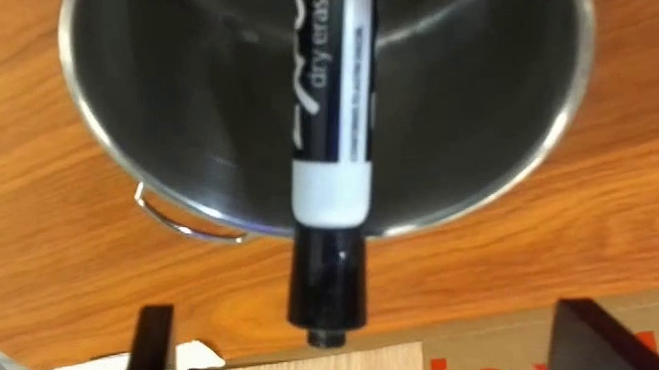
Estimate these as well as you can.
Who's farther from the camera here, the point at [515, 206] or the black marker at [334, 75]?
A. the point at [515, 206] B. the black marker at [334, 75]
A.
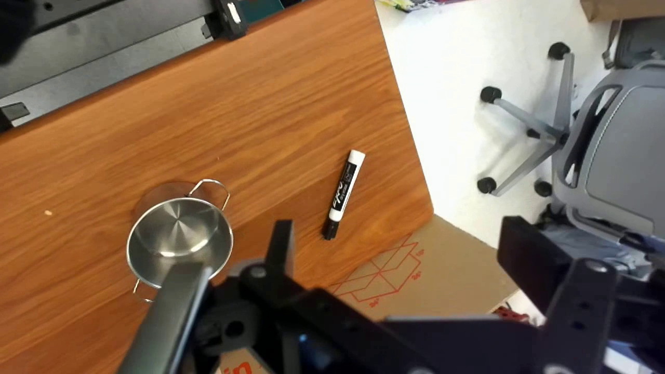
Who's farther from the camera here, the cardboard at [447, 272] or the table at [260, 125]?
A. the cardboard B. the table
A.
